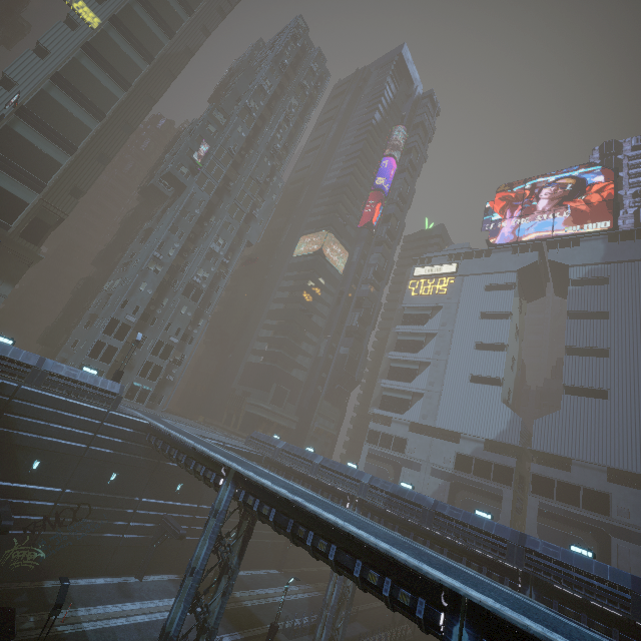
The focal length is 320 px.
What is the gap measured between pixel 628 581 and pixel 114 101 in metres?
65.2

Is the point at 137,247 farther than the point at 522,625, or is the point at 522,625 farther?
the point at 137,247

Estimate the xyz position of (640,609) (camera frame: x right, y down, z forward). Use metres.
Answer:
(17.21, 15.54, 17.23)

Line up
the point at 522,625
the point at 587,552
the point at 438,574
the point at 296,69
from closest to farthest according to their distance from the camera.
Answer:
1. the point at 522,625
2. the point at 438,574
3. the point at 587,552
4. the point at 296,69

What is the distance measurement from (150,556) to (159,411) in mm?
19489

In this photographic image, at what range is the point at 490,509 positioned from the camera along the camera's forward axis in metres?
43.7

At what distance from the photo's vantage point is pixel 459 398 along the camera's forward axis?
53.2 metres

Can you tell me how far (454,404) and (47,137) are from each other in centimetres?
6527

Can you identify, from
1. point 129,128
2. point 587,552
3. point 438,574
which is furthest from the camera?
point 129,128

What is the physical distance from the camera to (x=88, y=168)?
4106 centimetres

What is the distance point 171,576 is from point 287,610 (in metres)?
11.5

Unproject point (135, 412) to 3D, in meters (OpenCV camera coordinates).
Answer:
(-17.97, 8.91, 31.17)

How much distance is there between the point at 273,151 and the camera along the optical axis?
185ft

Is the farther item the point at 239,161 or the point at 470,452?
the point at 239,161

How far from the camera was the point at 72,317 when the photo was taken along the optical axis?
160 ft

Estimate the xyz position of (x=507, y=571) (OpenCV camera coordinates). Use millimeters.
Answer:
(12385, 16635, 21250)

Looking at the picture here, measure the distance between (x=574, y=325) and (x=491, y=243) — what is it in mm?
22279

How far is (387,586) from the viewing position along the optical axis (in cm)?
1210

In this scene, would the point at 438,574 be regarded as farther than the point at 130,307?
No

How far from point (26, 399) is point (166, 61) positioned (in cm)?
5160

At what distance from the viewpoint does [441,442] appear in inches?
2025

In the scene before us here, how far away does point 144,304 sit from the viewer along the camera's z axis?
135 feet

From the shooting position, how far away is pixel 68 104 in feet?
123
